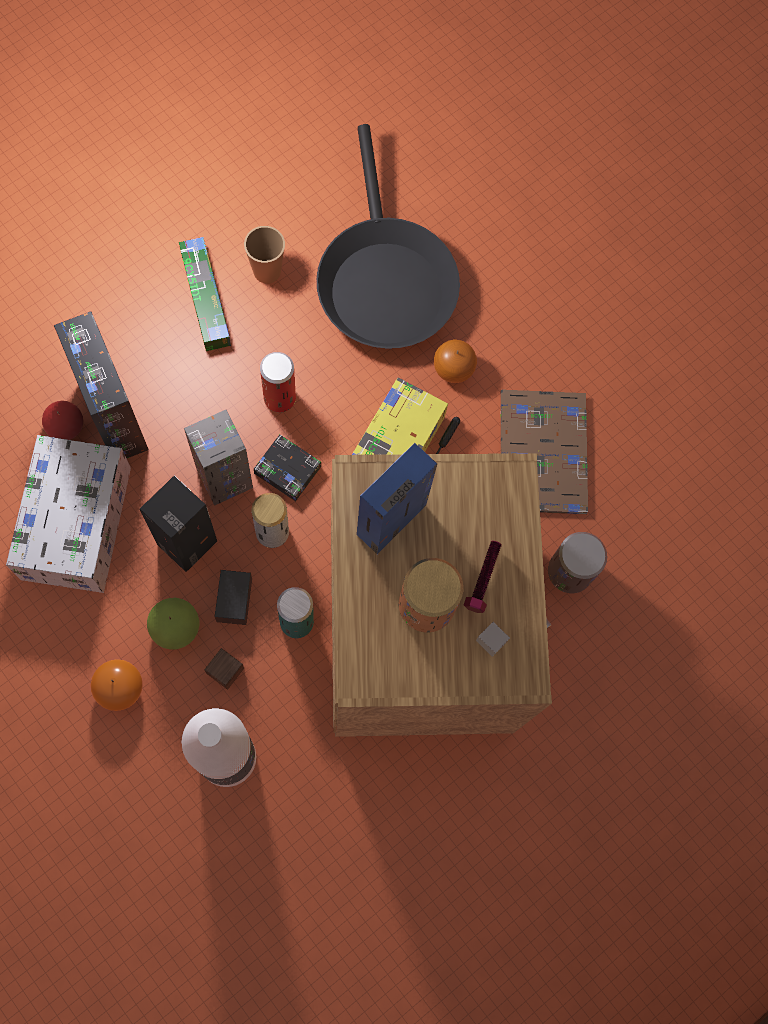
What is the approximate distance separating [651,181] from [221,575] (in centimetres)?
103.4

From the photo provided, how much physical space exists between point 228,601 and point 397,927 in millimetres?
547

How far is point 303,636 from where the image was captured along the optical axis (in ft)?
6.464

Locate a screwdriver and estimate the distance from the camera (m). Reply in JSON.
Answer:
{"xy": [448, 433], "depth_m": 2.070}

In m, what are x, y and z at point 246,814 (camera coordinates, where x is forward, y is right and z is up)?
(1.899, -0.207, -0.455)

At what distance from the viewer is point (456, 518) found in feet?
5.534

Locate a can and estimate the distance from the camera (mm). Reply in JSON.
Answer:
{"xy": [295, 612], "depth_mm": 1852}

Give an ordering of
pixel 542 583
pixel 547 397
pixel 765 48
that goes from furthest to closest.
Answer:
pixel 765 48 → pixel 547 397 → pixel 542 583

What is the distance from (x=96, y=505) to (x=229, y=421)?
0.813 ft

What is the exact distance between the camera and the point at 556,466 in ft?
6.772

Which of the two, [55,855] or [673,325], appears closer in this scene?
[55,855]

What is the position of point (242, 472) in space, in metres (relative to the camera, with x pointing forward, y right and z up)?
(1.947, -0.218, 0.061)

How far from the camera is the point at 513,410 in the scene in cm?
208.8

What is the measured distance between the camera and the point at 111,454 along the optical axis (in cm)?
194.3

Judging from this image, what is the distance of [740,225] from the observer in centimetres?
221.8

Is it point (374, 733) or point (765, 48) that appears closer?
point (374, 733)

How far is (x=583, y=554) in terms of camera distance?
1.922 m

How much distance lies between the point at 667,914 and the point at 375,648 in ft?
2.158

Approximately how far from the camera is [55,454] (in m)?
1.939
